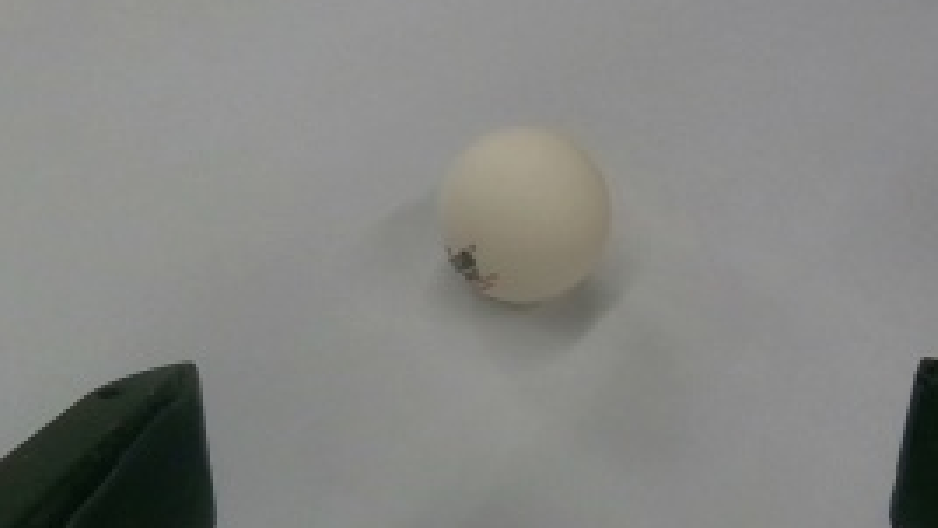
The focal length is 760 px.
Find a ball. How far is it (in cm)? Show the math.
Position in the image: (526, 215)
Endpoints: (525, 127), (525, 305)
Size in pixels = 305 − 127 = 178 px
True size ≈ 3.9 cm
Depth = focal length × true size ÷ size in pixels = 760 × 3.9 ÷ 178 = 16.7 cm
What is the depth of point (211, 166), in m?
0.208
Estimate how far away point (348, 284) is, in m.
0.185
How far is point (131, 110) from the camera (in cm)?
21.9
